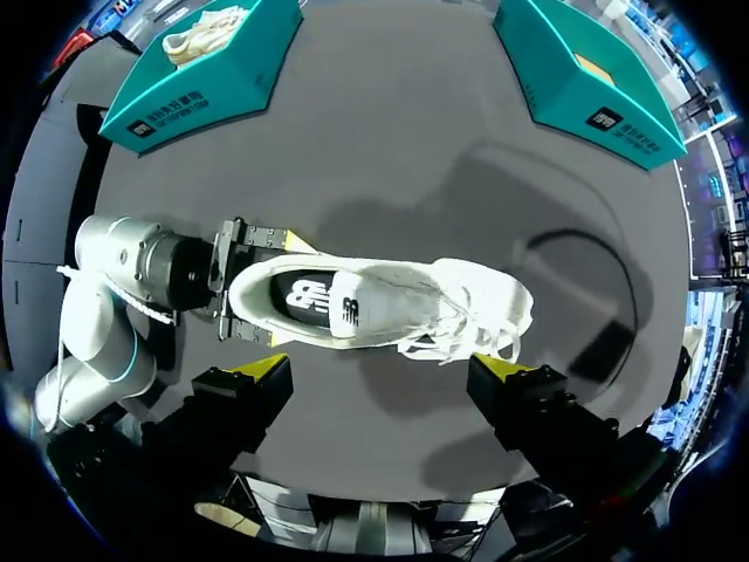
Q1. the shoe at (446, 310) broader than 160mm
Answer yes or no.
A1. No.

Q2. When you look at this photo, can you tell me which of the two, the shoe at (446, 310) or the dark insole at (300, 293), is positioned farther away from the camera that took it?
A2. dark insole

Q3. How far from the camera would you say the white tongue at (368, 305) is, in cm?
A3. 18.6

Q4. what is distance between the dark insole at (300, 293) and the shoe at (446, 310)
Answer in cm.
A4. 14.2

